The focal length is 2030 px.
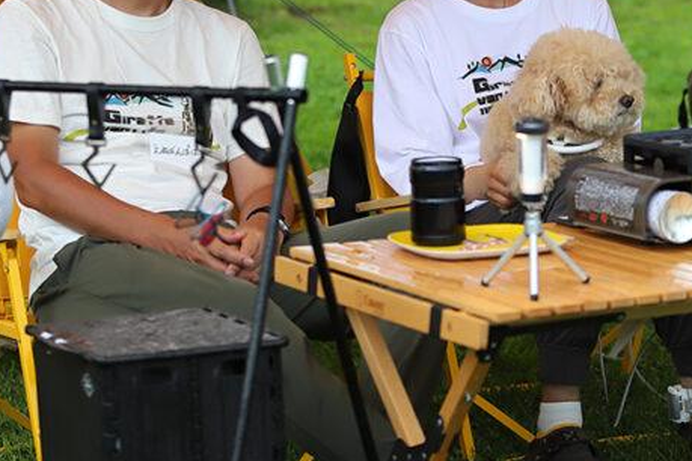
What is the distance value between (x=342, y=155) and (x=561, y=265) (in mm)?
1415

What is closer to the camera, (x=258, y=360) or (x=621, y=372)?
(x=258, y=360)

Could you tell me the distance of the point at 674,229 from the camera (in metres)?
3.32

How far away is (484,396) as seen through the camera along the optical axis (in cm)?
466

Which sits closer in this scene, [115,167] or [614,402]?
[115,167]

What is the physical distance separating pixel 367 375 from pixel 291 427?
316 mm

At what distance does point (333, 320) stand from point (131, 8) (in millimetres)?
1090

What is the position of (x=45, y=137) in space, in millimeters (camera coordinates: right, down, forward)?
(-567, -175, 3831)

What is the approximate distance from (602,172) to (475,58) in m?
0.81

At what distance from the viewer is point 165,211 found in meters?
3.95

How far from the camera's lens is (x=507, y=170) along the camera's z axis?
391 cm

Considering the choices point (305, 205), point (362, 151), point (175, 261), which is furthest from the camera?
point (362, 151)

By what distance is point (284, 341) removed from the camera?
10.5 feet

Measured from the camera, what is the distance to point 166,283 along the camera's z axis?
3637mm

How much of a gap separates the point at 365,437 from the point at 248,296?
1.56ft

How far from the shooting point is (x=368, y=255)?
3414 mm

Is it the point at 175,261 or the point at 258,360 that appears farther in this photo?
the point at 175,261

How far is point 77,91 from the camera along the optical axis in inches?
116

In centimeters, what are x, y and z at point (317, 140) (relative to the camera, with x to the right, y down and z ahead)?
(-12, -37, 846)

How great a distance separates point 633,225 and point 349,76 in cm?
146

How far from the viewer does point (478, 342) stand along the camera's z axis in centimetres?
296

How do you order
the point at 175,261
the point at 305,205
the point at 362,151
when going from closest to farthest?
the point at 305,205, the point at 175,261, the point at 362,151

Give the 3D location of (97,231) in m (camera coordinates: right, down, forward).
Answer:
(-0.46, 0.00, 3.79)
